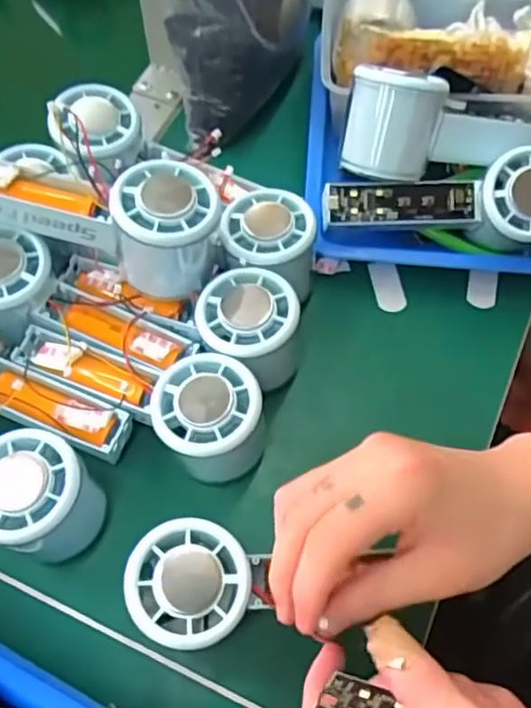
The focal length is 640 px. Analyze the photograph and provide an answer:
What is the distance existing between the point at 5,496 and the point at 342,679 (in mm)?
177

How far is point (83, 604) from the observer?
34.0 cm

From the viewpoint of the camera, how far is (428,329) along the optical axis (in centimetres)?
44.5

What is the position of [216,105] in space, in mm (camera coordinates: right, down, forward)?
(-35, -176, 461)

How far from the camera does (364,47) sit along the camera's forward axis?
43.2 centimetres

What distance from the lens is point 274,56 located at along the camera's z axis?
0.457m

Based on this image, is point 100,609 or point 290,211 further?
point 290,211

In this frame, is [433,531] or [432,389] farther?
[432,389]

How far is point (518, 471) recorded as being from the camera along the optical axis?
0.284 meters

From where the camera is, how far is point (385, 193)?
408 mm

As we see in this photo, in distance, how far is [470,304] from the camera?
0.435 meters

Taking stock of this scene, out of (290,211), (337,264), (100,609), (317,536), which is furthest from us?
(337,264)

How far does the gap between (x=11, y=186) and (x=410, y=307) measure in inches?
10.29

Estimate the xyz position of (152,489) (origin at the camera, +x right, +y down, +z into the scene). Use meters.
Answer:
(-0.066, 0.080, 0.374)

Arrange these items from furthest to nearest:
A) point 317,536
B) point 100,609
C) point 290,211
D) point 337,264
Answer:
point 337,264 → point 290,211 → point 100,609 → point 317,536

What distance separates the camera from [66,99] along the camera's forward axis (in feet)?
1.381

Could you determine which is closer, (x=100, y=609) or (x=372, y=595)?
(x=372, y=595)

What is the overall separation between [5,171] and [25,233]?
3.6 centimetres

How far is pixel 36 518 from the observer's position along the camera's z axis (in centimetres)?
30.4

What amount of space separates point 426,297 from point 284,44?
21.1cm

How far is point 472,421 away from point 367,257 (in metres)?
0.139

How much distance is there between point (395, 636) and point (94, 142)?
1.103ft

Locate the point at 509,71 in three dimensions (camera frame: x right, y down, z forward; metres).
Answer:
(0.164, -0.189, 0.439)
